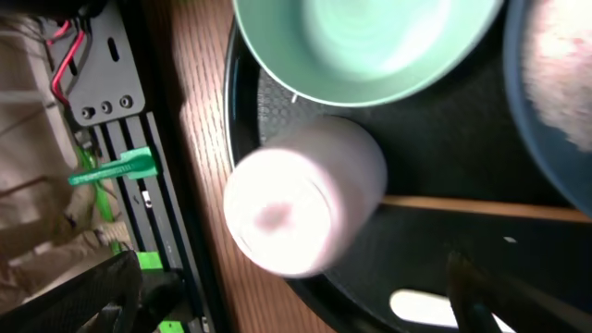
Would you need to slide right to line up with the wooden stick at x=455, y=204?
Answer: yes
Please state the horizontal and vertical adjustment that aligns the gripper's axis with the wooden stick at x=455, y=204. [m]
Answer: 0.100 to the right and 0.028 down
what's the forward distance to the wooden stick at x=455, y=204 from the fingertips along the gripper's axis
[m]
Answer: 0.087
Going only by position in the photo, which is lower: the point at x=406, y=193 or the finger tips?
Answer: the finger tips
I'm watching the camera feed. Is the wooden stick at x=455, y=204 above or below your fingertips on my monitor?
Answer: above
